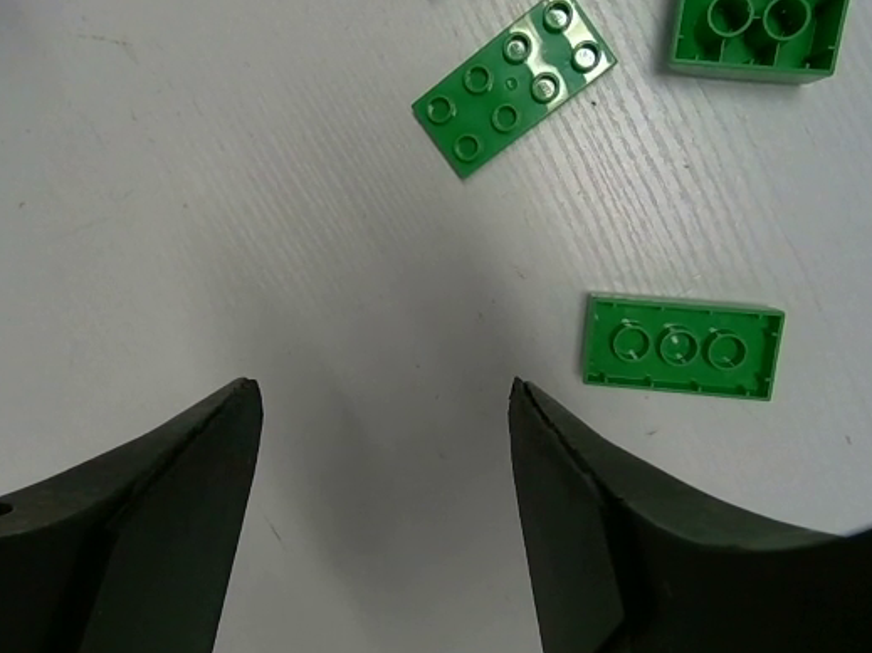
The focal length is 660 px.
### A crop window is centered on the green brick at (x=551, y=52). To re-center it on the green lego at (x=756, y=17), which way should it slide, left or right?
Right.

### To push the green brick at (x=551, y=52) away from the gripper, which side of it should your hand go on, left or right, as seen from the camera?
Left.

